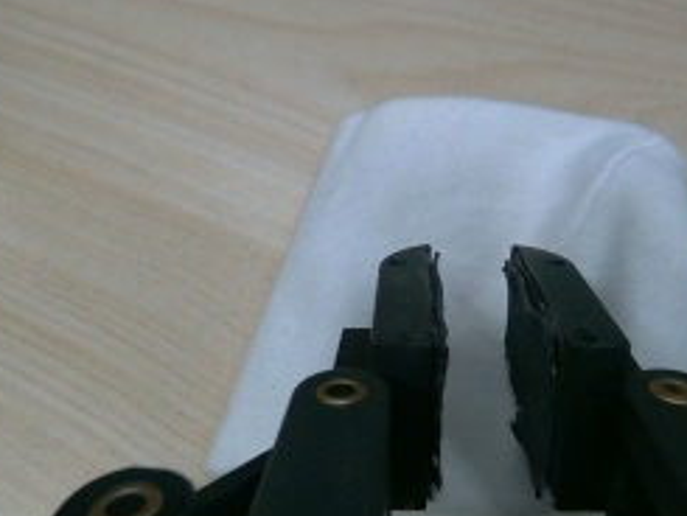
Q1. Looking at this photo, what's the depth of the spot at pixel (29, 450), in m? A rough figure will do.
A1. 0.13 metres.

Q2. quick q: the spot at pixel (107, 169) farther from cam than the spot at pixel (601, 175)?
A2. Yes.

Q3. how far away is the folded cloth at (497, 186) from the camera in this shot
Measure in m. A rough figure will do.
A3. 0.12 metres.

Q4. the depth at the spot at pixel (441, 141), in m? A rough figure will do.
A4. 0.13 metres.

